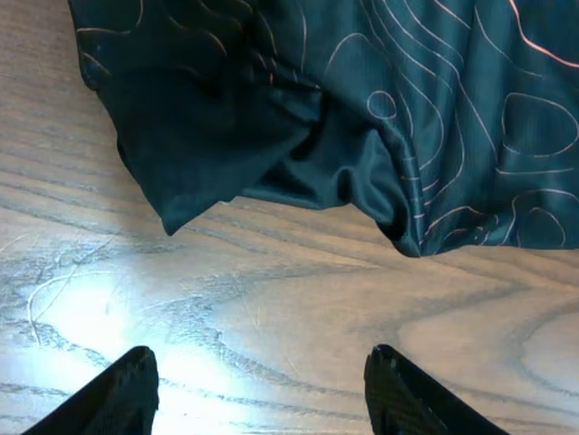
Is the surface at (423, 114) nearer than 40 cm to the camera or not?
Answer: yes
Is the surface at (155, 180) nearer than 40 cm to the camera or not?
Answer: yes
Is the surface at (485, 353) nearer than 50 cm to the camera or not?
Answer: yes
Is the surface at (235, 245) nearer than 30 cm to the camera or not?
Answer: yes
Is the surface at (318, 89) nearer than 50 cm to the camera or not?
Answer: yes
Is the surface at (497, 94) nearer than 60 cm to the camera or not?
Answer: yes
